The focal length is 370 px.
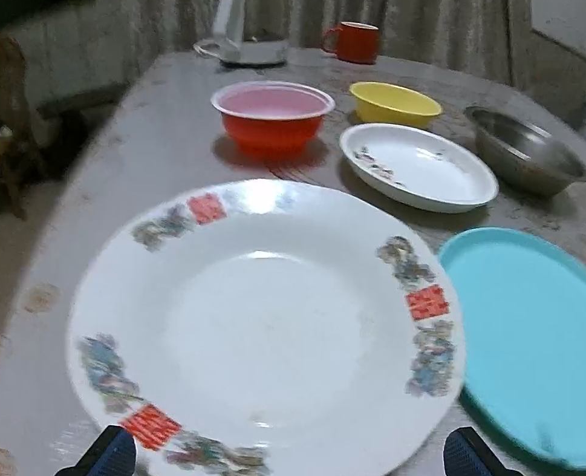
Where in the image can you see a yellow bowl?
(395, 105)

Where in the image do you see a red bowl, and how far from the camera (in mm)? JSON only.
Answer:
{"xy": [271, 120], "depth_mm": 309}

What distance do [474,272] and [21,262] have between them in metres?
1.743

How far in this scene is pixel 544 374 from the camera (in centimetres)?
18.8

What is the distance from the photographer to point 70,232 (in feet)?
0.868

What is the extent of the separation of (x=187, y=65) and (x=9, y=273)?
4.277ft

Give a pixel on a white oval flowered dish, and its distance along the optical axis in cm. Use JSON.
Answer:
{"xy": [419, 175], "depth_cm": 35.4}

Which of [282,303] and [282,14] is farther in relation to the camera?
[282,14]

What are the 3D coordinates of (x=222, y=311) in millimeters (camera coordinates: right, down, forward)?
(-39, 40, 201)

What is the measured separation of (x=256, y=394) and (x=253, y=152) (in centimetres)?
24.6

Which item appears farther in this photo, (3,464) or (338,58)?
(338,58)

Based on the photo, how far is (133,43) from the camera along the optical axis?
1623 mm

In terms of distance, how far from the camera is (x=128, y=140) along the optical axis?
1.289 ft

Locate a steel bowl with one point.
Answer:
[528, 150]

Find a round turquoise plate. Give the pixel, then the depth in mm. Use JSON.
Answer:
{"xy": [540, 344], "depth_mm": 206}

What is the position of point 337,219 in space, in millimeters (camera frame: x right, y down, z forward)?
(28, -12, 237)

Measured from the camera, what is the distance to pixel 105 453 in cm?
8.0

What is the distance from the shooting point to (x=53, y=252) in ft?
0.808

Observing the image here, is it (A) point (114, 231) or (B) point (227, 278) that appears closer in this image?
(B) point (227, 278)

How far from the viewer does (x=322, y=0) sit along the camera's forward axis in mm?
1622

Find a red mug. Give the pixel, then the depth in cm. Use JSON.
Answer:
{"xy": [352, 42], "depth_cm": 71.2}

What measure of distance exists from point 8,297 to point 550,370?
1.676 metres

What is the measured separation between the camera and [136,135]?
40.2 centimetres
